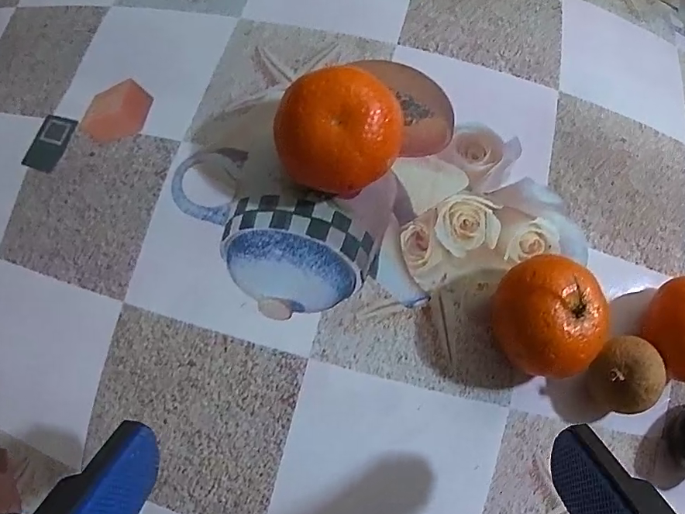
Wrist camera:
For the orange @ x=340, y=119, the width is 0.038 m.
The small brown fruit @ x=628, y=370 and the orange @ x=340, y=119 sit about 0.115 m from each other.
